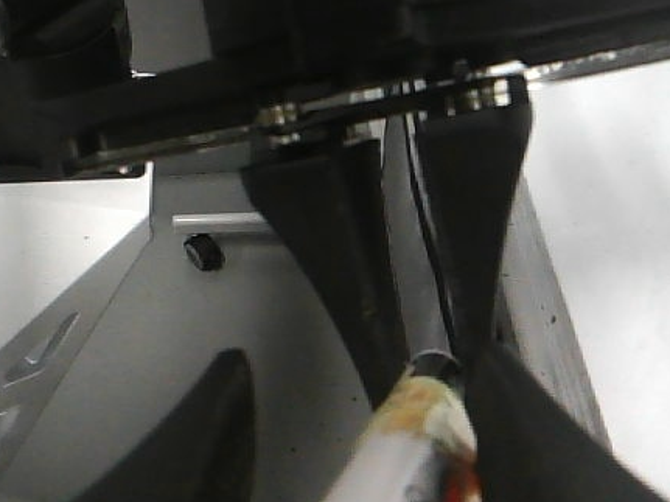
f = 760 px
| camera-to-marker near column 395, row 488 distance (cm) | 10.1 |
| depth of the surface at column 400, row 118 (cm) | 17.8 |
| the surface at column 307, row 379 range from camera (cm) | 119.8 |
